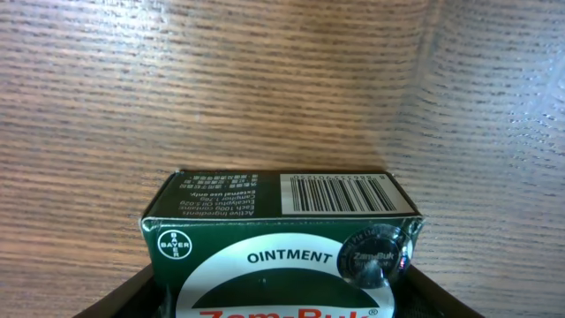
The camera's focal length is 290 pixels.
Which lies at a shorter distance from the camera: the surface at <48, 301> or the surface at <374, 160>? the surface at <374, 160>
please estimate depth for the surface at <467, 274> 10.6 cm
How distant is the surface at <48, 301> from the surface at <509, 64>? 17.5 cm
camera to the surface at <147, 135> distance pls 8.4 cm
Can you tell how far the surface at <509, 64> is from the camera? 7.7 cm
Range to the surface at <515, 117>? 8.3 cm
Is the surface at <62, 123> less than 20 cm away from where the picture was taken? yes
